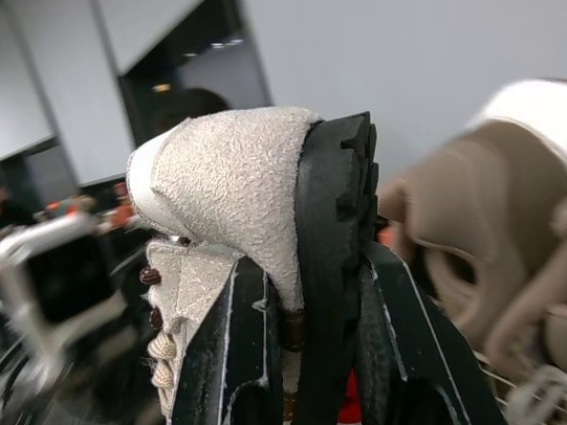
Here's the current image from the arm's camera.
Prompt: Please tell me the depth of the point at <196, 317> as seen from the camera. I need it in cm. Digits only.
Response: 11.7

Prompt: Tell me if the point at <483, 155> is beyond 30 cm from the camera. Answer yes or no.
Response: No

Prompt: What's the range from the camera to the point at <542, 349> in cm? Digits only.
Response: 16.7

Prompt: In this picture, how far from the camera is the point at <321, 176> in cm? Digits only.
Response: 8.0

